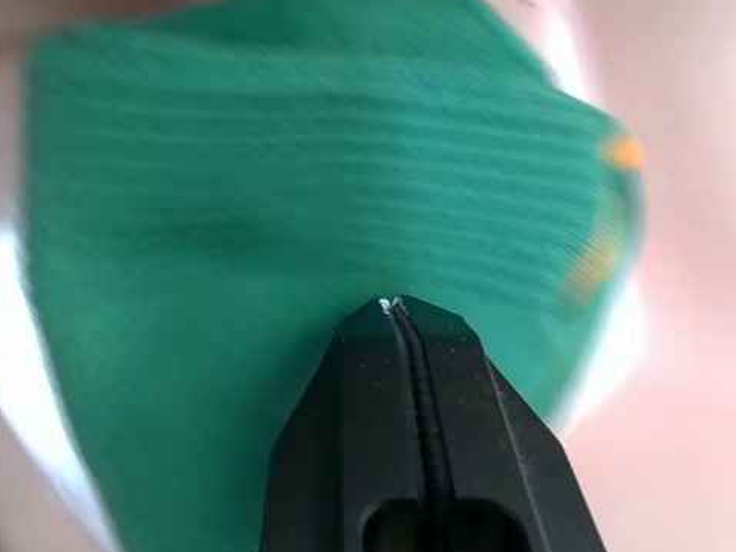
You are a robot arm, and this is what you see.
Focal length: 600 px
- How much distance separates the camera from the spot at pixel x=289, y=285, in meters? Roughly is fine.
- 0.09 meters
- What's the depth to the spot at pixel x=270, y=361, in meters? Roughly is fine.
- 0.09 meters
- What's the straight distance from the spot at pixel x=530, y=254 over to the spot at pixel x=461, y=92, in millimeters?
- 30 millimeters
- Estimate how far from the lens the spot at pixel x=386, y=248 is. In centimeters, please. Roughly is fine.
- 10 centimeters
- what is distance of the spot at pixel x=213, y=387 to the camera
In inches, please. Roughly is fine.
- 3 inches
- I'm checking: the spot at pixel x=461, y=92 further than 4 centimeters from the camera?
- yes
